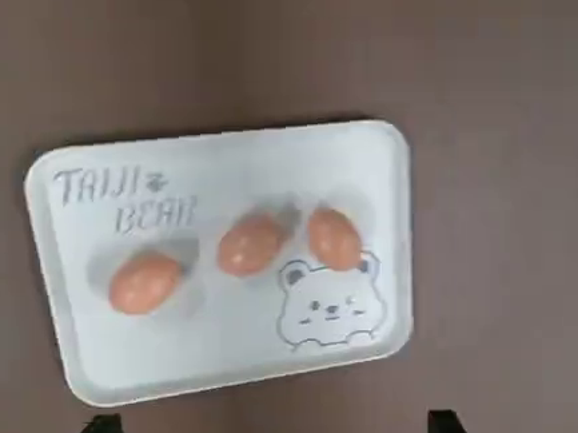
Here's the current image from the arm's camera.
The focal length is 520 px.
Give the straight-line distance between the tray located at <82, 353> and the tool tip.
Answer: 340 mm.
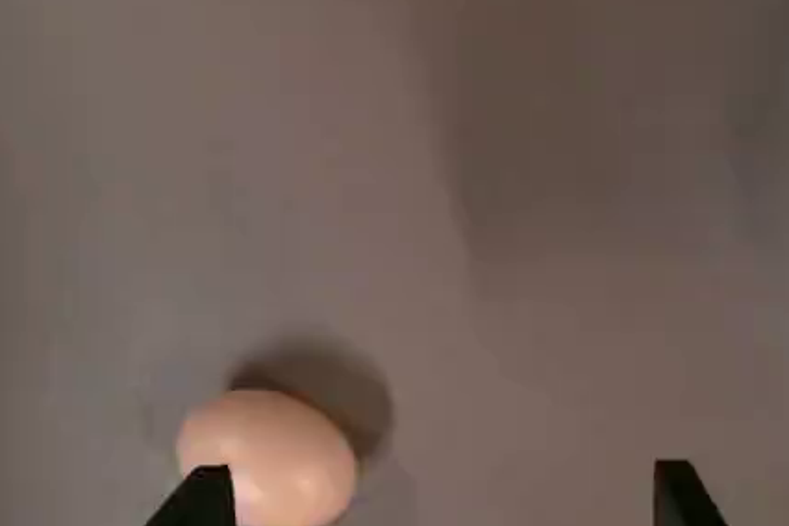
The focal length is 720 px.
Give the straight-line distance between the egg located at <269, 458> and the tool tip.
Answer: 92 mm.
